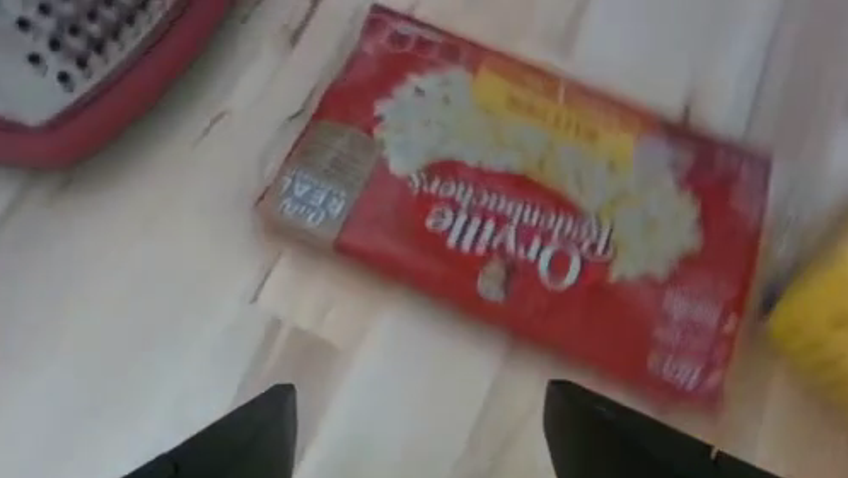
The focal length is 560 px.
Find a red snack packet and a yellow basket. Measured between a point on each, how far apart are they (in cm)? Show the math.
Red snack packet: pixel (504, 186), depth: about 18.9 cm
Yellow basket: pixel (845, 314), depth: about 15.1 cm
Offset in the image plane: about 9.6 cm
Depth offset = 18.9 - 15.1 = 3.8 cm
Total distance = sqrt(offset in the image plane^2 + depth offset^2) = sqrt(9.6^2 + 3.8^2) = 10.3 cm
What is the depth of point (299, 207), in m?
0.18
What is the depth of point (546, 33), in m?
0.23
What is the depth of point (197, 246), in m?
0.19
